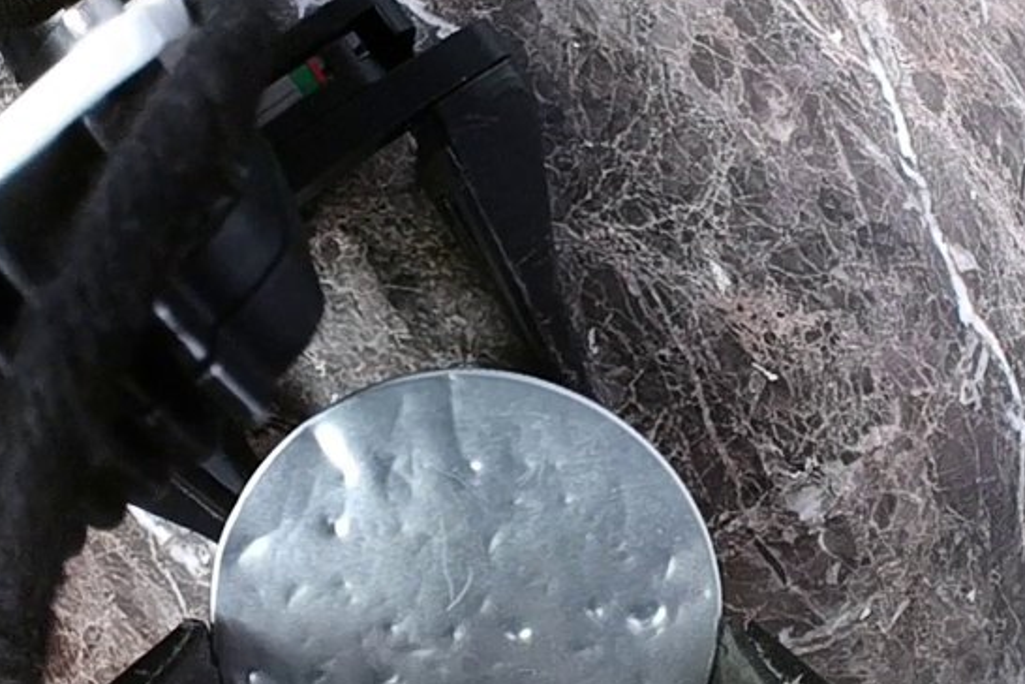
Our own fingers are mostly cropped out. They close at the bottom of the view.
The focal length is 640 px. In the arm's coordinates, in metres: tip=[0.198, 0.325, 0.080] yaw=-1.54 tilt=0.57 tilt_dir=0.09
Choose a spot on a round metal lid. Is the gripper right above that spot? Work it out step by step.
Round metal lid: pixel (466, 574)
Where the gripper would land: (465, 662)
Offset right in the image ≈ 0.000 m
Offset up in the image ≈ 0.015 m
Image right, in the arm's axes = (cos(yaw), sin(yaw)) = (cos(-1.54), sin(-1.54)) = (0.031, -1.000)
Image up, in the arm's axes = (-sin(yaw), cos(yaw)) = (1.000, 0.031)
Move = offset right × image right + offset up × image up = 0.000 × (0.031, -1.000) + 0.015 × (1.000, 0.031) = (0.015, 0.000) m
New position = tip + move = (0.198, 0.325) + (0.015, 0.000) = (0.213, 0.325) m
Length of the move = √(0.015² + 0.000²) = 0.015 m
Lined up (within 0.02 m)? 0.015 < 0.02, so yes
